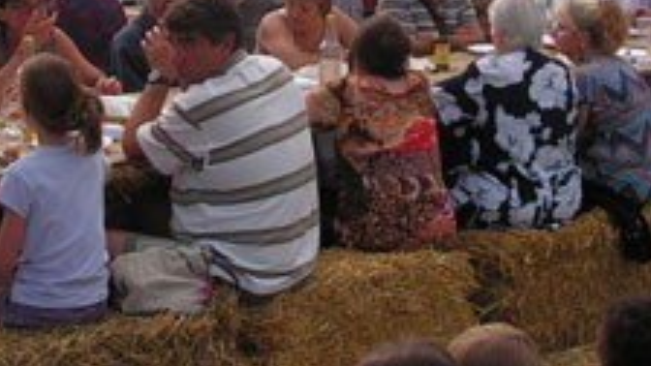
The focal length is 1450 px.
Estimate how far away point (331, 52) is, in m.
6.684
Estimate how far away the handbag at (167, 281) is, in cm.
483.2
